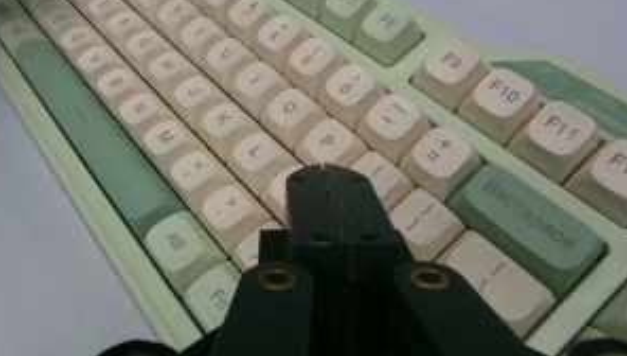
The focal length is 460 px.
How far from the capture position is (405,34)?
0.16 m

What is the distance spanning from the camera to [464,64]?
0.15 meters

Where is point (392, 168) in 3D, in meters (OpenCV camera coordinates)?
(0.023, -0.003, 0.139)

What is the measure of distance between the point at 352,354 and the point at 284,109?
96 mm

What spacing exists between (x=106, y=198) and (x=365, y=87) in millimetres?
95

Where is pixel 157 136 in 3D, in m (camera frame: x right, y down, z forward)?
(-0.055, -0.014, 0.157)

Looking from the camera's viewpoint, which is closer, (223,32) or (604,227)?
(604,227)

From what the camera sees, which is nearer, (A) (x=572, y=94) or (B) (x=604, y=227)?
(B) (x=604, y=227)

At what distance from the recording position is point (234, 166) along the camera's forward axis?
0.15 m

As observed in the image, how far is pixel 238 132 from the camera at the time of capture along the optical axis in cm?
15.5

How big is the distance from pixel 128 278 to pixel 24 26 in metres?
0.14

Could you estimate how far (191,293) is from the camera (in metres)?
0.13

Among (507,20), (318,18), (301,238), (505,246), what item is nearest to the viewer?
(301,238)

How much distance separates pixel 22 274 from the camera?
0.551 feet

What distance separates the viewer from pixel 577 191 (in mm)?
131

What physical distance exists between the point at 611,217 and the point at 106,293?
0.16 m

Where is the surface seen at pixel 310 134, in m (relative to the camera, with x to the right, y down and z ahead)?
(-0.001, -0.014, 0.149)

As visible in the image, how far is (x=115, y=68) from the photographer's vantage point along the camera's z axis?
178mm

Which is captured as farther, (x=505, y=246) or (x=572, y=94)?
(x=572, y=94)

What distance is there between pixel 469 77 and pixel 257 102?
2.74 inches

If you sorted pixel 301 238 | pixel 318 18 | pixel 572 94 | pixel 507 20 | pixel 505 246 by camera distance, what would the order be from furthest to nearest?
1. pixel 507 20
2. pixel 318 18
3. pixel 572 94
4. pixel 505 246
5. pixel 301 238

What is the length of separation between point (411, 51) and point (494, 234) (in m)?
0.07

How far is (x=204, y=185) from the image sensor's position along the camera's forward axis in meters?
0.14
